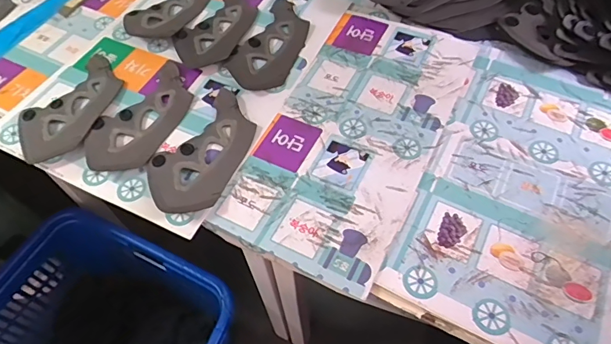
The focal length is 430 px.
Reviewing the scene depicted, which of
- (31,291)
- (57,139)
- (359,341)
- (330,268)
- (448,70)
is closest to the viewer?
(330,268)

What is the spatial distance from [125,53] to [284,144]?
361 mm

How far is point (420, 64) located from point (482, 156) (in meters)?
0.197

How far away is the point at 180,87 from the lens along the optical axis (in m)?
0.704

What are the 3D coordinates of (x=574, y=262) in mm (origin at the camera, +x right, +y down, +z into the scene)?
(335, 113, 535)

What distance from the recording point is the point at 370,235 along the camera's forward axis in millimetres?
548

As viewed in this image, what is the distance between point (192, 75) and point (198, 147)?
166 mm

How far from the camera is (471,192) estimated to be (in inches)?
23.30

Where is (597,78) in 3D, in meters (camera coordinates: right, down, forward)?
(0.493, -0.158, 0.725)

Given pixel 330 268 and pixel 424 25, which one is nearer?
pixel 330 268

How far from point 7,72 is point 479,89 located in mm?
802

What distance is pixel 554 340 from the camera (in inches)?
18.91

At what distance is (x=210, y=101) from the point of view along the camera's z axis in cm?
68.9

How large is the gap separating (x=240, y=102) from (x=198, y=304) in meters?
0.635

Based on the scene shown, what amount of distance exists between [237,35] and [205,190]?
0.326 meters

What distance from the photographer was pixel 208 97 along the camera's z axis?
69.6cm

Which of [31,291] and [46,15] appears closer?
[46,15]

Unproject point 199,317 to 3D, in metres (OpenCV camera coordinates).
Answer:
(-0.280, 0.384, 1.135)

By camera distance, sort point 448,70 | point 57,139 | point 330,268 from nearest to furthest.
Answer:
point 330,268 < point 57,139 < point 448,70

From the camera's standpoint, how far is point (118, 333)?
42.29 inches

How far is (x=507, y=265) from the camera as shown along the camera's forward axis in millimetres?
532

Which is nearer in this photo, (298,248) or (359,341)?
(298,248)

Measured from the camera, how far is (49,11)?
0.838 metres
